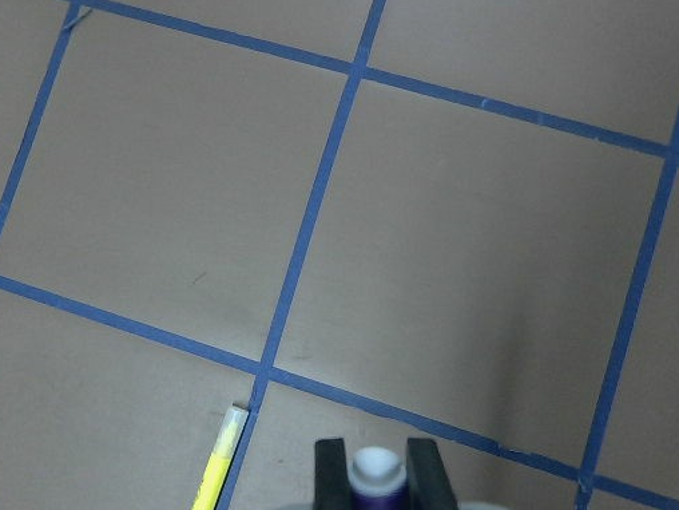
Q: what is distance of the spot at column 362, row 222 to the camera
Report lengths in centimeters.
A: Maybe 47 cm.
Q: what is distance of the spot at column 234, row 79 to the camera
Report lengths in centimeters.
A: Maybe 49 cm.
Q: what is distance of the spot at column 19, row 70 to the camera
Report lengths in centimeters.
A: Maybe 50 cm.
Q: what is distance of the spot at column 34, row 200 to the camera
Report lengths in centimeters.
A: Maybe 49 cm.
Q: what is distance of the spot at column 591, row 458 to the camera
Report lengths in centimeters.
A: Maybe 44 cm.
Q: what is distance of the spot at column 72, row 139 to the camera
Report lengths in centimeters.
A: Maybe 49 cm.
